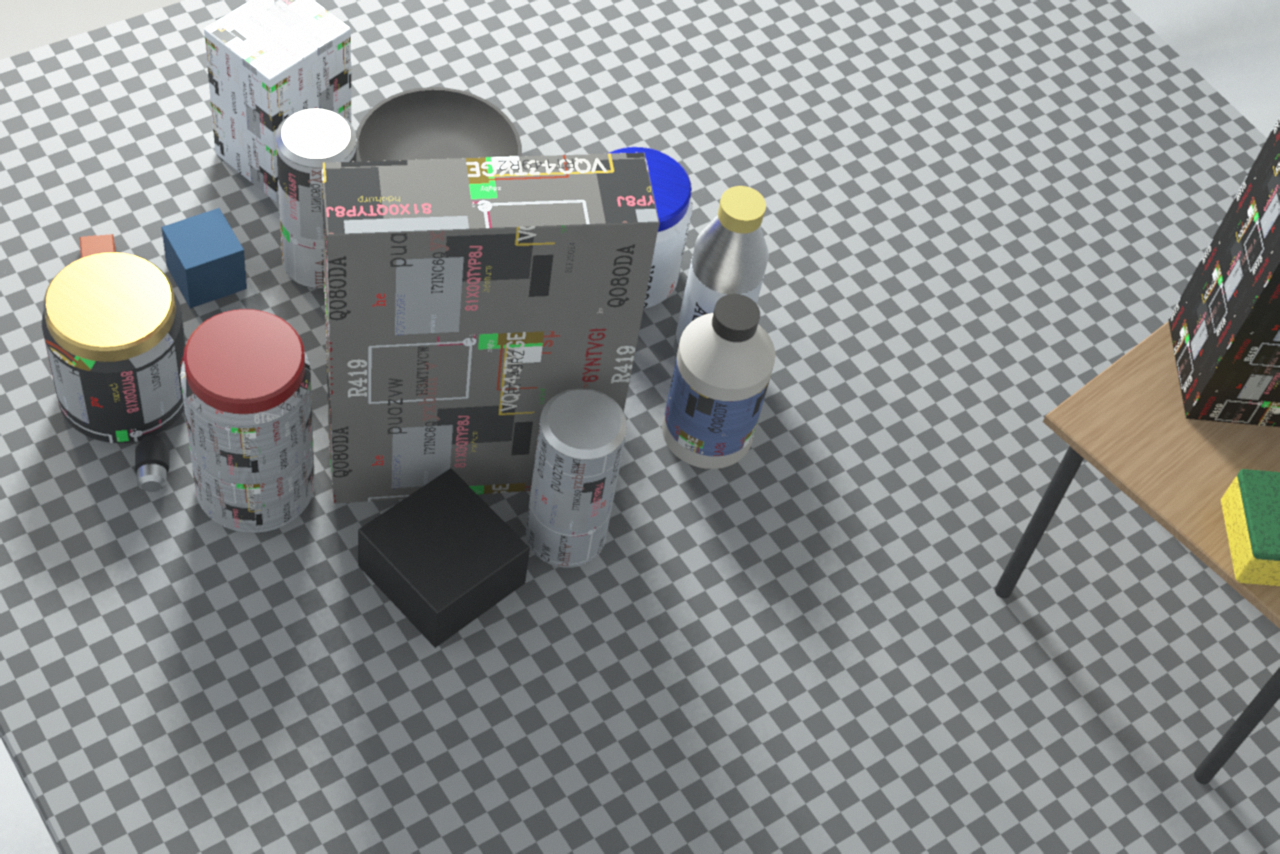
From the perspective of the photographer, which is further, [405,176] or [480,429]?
[480,429]

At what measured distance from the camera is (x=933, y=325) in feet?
4.632

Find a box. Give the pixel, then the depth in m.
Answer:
[474,309], 1.115 m

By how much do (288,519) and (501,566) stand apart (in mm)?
150

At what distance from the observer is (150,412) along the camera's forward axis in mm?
1246

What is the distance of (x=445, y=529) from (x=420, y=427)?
0.218 feet

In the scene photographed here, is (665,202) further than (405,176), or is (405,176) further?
(665,202)

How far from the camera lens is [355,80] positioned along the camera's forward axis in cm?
148.8

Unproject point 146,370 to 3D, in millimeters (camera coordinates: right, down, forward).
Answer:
(-314, -36, 1211)

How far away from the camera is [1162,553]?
1316 mm

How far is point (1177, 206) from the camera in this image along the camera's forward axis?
1.514 metres

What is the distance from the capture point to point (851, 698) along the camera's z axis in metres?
1.221

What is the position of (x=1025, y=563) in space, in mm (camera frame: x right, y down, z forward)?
(252, 89, 1243)

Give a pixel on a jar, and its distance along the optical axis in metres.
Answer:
[249, 420], 1.137 metres

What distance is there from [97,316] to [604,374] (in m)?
0.321

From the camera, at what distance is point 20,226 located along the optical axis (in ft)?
4.479

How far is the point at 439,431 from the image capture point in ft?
3.973

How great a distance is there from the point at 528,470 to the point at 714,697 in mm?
195

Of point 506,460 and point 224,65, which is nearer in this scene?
point 506,460
